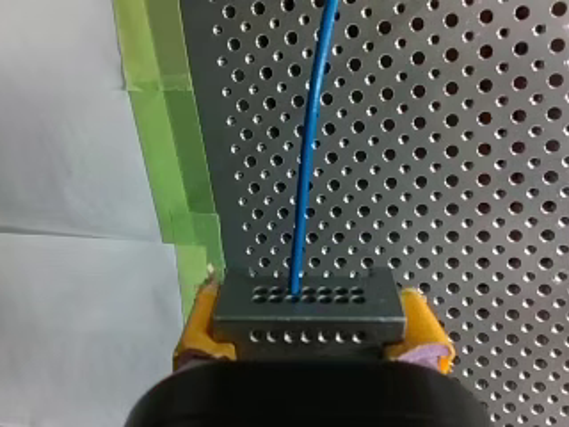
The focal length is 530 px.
Operator: Is the point at (548,185) or the point at (237,237) the nearer one?
(A) the point at (548,185) (B) the point at (237,237)
Robot: A
Operator: I want the depth gap: how far behind the point at (125,50) is the point at (73,381)?
(A) 0.077 meters (B) 0.022 meters (C) 0.041 meters (D) 0.145 meters
Robot: D
Operator: Looking at this photo, what's the depth of the point at (559,141)?
(A) 0.575 meters (B) 0.997 meters (C) 1.728 meters (D) 0.332 meters
Robot: D
Operator: What depth would a depth sensor at the camera report for the point at (223,223)?
(A) 0.413 meters (B) 0.717 meters
Robot: A
Operator: What is the depth value of the point at (253,153)?
(A) 0.203 meters (B) 0.106 meters (C) 0.388 meters
Robot: C
Operator: Find the distance between the point at (223,223) and the point at (125,50).
(A) 0.141 meters (B) 0.070 meters (C) 0.017 meters (D) 0.035 meters
Robot: A
